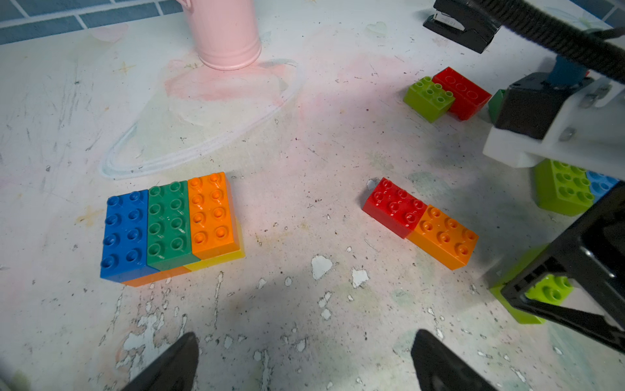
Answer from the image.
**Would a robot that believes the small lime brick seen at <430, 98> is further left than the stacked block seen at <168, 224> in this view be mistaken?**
Yes.

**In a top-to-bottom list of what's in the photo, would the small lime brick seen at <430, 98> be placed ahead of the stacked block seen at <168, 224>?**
Yes.

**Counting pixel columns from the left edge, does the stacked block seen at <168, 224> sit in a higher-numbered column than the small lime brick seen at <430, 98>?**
No.

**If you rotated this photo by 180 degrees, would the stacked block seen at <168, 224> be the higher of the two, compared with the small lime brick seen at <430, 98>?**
Yes.

